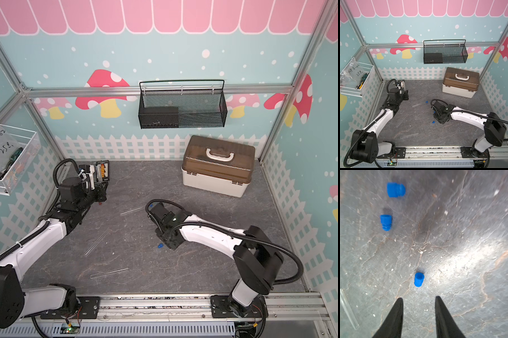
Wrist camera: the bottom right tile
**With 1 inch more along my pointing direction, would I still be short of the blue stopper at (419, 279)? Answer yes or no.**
Yes

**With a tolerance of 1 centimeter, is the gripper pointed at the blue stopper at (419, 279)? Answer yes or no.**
No

